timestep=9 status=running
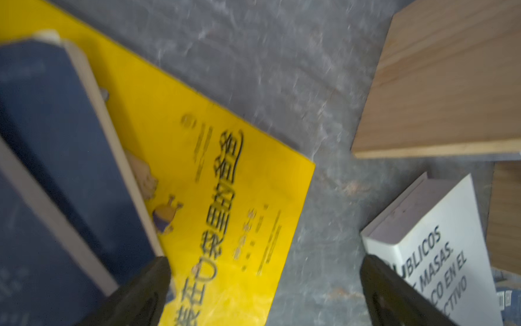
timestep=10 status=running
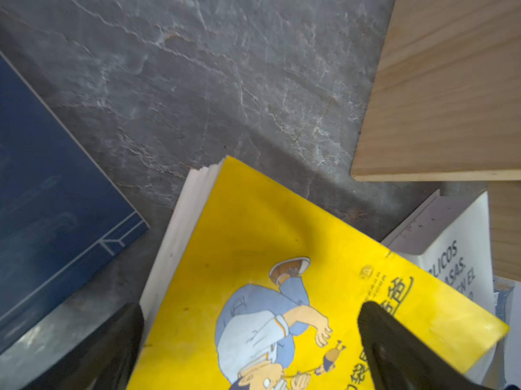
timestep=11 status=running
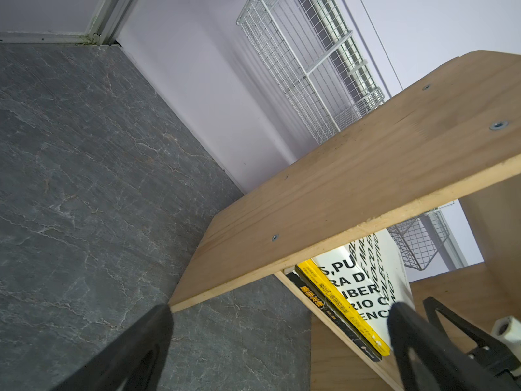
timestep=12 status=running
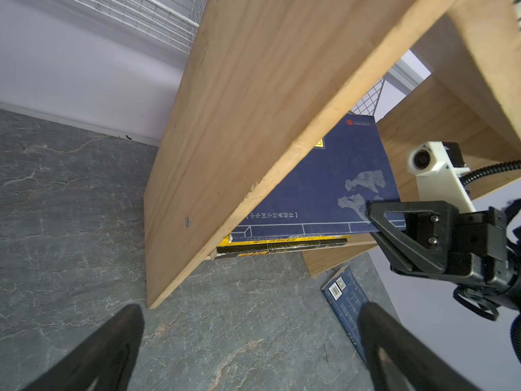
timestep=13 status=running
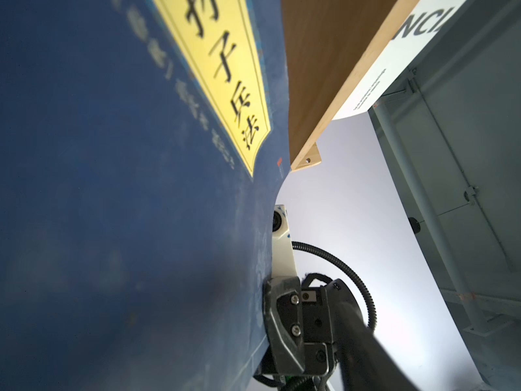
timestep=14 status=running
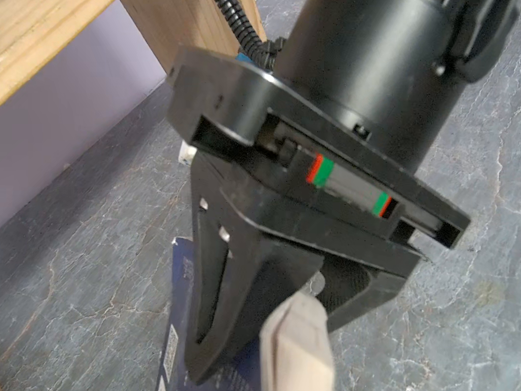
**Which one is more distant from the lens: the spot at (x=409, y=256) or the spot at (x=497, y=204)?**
spot at (x=497, y=204)

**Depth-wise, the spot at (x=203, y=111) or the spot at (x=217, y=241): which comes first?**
spot at (x=203, y=111)

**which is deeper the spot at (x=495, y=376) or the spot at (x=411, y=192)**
spot at (x=495, y=376)

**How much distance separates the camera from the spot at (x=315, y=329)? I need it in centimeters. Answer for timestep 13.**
19.3

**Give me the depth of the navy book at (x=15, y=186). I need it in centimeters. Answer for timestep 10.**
7.9

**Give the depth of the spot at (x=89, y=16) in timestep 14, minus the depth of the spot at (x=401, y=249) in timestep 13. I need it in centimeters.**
-56.5

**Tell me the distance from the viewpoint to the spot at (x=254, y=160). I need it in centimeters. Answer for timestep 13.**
8.9

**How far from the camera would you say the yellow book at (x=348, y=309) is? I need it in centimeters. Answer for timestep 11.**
25.4

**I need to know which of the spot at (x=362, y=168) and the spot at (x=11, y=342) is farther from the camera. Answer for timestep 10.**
spot at (x=362, y=168)

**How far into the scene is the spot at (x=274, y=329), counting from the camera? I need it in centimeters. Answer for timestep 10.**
11.5

